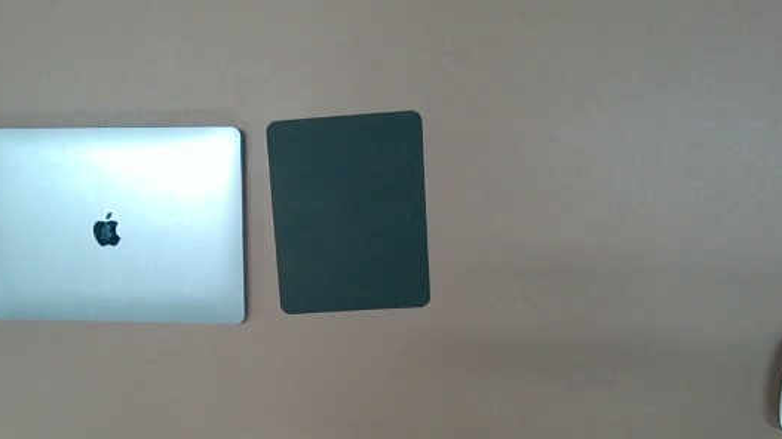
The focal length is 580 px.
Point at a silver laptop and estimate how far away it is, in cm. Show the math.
Pixel: (106, 221)
Endpoints: (106, 128), (106, 319)
Size in pixels = 319 - 128 = 191 px
Real size ≈ 21.0 cm
Distance = focal length * real size / size in pixels = 580 * 21.0 / 191 = 63.8 cm
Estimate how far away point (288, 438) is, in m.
0.661
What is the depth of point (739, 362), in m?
0.621
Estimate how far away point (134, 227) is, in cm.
62.5
